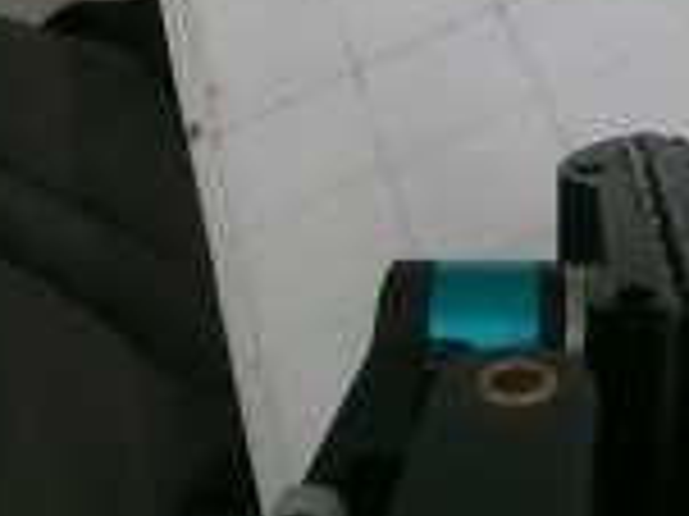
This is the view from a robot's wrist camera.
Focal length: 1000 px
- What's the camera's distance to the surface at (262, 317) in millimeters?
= 137
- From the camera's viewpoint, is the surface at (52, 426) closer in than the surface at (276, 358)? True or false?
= False.
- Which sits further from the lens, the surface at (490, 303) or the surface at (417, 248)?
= surface at (417, 248)
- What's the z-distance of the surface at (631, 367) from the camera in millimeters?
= 73
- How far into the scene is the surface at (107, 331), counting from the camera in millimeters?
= 203
